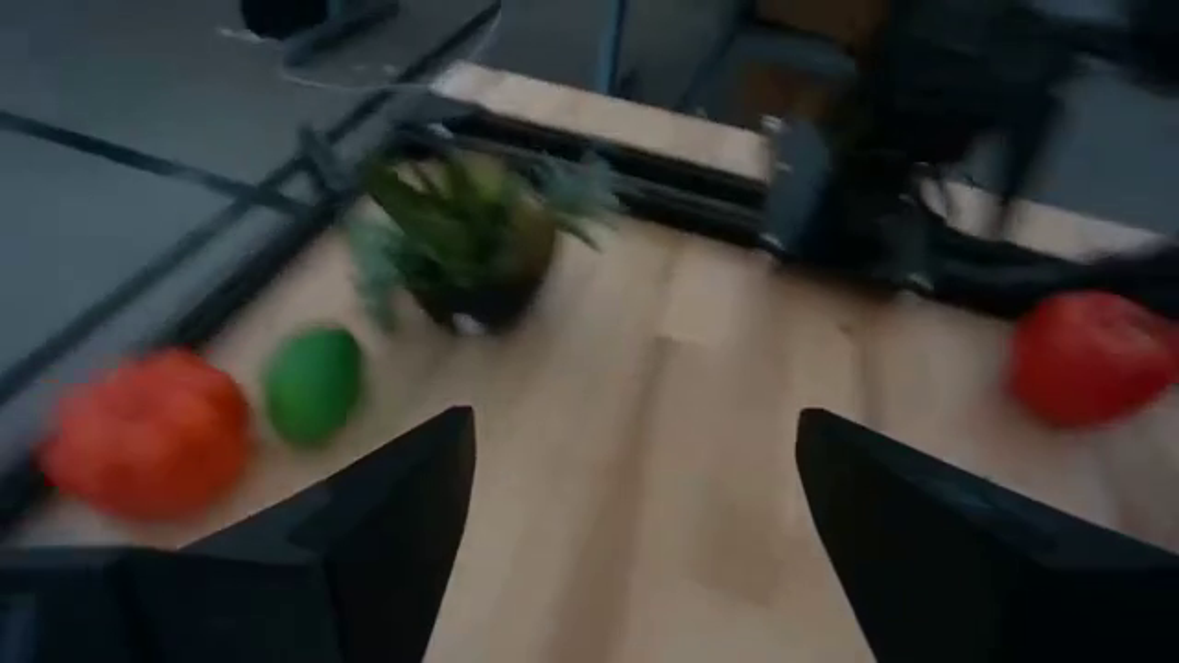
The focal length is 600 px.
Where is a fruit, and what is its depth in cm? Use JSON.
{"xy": [144, 453], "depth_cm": 24.9}
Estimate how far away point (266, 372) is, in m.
0.298
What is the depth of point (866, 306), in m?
0.426
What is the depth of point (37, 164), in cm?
175.5
